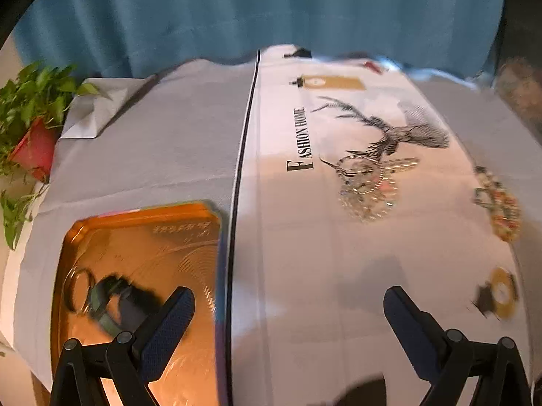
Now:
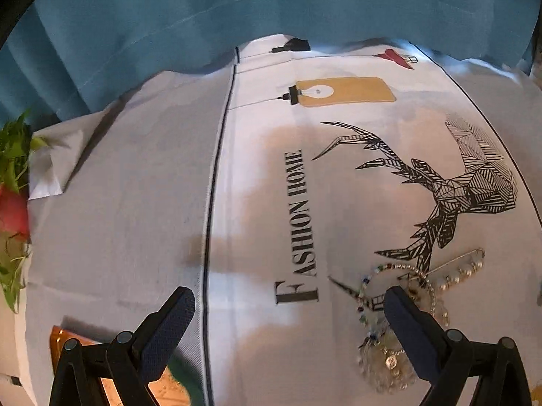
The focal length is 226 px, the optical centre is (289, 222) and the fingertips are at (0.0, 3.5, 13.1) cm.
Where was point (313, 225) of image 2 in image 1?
[310, 138]
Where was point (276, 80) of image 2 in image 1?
[287, 73]
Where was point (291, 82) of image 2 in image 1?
[298, 75]
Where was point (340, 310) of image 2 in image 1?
[327, 174]
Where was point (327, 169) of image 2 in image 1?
[319, 116]
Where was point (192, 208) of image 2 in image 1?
[231, 133]
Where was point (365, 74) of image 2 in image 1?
[348, 75]
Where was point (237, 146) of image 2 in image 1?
[262, 104]
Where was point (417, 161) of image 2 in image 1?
[374, 117]
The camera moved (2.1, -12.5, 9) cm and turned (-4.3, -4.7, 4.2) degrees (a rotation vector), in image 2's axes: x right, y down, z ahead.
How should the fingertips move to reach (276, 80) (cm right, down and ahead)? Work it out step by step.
In image 1: (287, 73)
Lens distortion: too large to triangulate
Depth ≈ 24.9 cm
Right of the camera ≈ -1.7 cm
Down from the camera ≈ -18.2 cm
Offset = (right, down, depth) − fingertips = (-1.7, -18.2, 24.9) − (0.0, 3.5, 13.1) = (-1.7, -21.7, 11.8) cm
Is that point where the fingertips would close? no
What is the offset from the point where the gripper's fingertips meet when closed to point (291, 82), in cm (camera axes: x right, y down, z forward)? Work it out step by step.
In image 1: (298, 75)
Lens distortion: too large to triangulate
Depth ≈ 24.2 cm
Right of the camera ≈ 0.3 cm
Down from the camera ≈ -17.4 cm
Offset = (right, down, depth) − fingertips = (0.3, -17.4, 24.2) − (0.0, 3.5, 13.1) = (0.3, -20.9, 11.1) cm
Is that point where the fingertips would close? no
